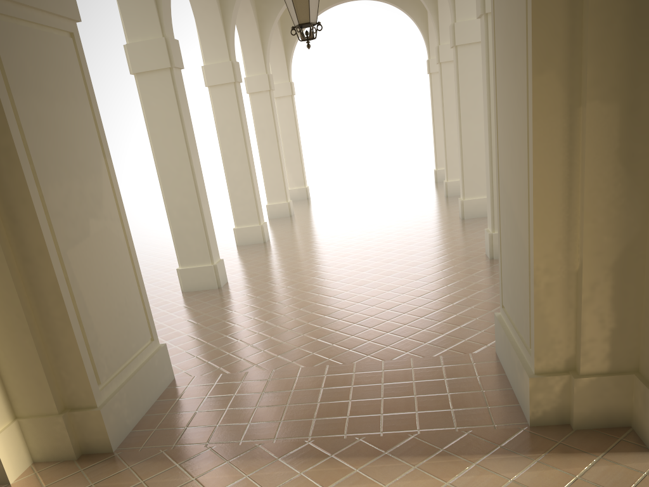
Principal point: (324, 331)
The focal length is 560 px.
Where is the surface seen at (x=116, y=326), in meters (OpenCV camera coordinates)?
(-1.95, -0.05, 5.19)

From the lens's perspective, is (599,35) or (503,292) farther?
(503,292)

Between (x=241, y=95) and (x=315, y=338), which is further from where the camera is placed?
(x=241, y=95)

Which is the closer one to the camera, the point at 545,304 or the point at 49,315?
the point at 545,304

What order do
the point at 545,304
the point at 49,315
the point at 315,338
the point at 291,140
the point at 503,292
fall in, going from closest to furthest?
1. the point at 545,304
2. the point at 49,315
3. the point at 503,292
4. the point at 315,338
5. the point at 291,140

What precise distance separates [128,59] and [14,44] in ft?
16.5

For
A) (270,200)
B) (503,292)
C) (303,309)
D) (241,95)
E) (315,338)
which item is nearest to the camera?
(503,292)

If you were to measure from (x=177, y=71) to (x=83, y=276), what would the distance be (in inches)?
215

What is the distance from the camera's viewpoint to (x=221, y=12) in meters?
11.7

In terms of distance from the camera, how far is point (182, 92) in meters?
8.91

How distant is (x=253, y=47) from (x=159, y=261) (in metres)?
6.88

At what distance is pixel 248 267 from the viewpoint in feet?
36.3

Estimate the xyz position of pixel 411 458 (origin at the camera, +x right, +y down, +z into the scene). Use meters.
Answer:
(0.65, 0.95, 4.14)

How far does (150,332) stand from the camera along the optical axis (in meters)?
5.90

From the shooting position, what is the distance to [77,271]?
464 centimetres

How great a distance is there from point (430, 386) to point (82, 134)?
3872 millimetres

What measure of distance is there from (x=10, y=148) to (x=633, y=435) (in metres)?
4.98

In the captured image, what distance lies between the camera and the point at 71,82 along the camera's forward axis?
190 inches

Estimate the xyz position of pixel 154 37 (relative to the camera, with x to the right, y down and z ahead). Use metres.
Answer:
(-2.58, -4.48, 8.46)

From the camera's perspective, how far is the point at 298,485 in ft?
13.2

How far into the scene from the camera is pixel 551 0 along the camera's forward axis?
11.0 ft

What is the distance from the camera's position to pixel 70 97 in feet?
15.7

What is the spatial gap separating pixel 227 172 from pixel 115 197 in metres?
7.82
